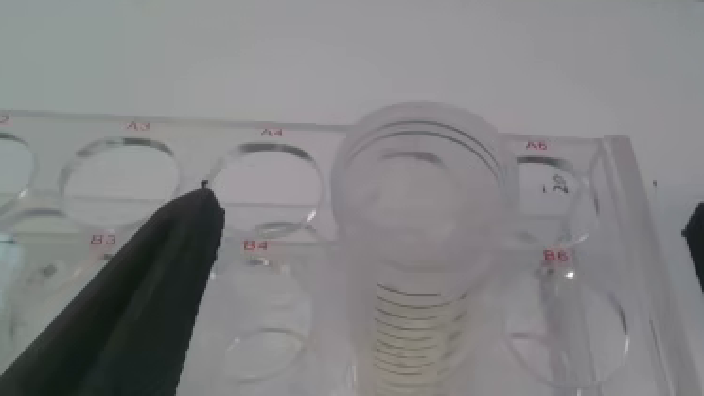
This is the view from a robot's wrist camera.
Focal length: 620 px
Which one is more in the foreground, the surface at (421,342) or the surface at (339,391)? the surface at (421,342)
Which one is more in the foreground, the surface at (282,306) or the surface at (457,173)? the surface at (457,173)
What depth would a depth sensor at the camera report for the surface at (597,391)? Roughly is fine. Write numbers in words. one hundred thirty-five millimetres
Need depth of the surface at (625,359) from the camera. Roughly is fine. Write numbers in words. one hundred thirty-five millimetres
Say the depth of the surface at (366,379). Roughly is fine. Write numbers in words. one hundred forty-three millimetres
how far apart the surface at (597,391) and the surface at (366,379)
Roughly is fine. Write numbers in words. fifty-four millimetres
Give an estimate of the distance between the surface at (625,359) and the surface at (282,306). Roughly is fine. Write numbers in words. eighty-one millimetres
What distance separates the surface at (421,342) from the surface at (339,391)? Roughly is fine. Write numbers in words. thirty-four millimetres
